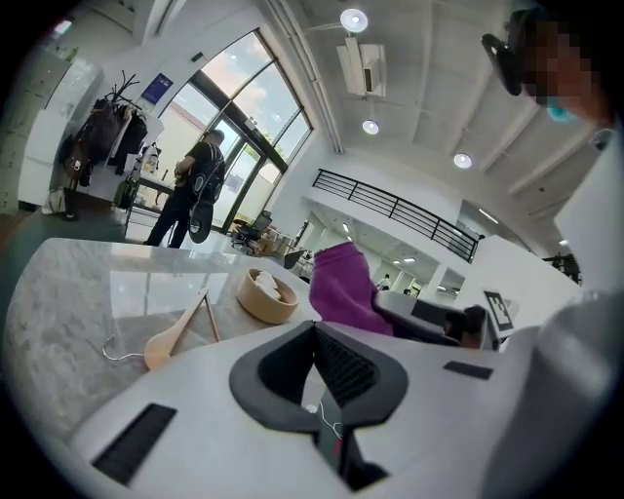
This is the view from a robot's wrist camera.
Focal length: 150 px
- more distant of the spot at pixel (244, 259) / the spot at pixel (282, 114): the spot at pixel (282, 114)
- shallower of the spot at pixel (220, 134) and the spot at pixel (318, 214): the spot at pixel (220, 134)
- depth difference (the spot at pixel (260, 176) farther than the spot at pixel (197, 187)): 9ft
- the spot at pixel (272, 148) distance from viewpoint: 12ft
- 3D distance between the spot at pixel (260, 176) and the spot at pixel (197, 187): 11ft
